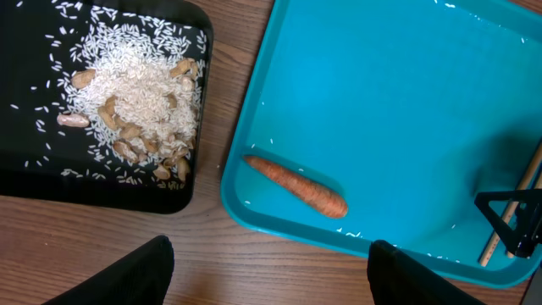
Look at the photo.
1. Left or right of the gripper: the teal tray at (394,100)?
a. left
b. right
b.
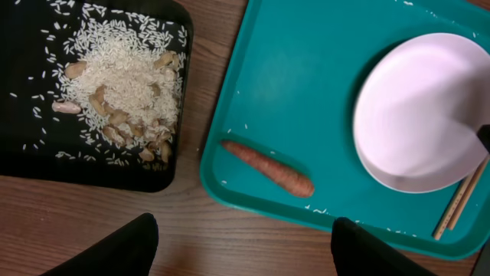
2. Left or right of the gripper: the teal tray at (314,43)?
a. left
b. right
b.
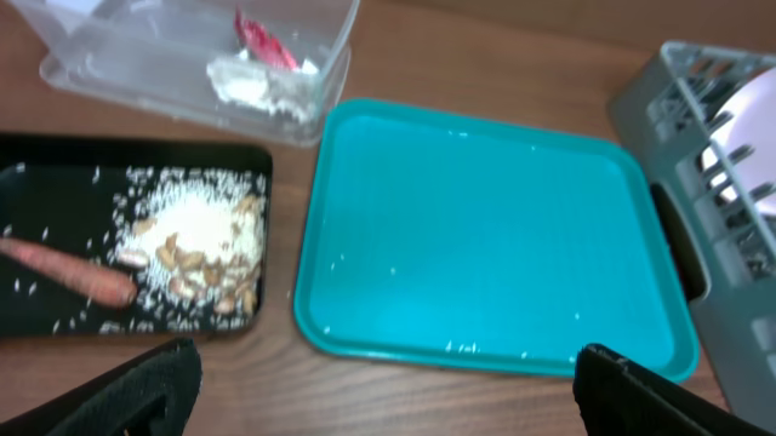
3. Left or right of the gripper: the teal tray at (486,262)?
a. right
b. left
a.
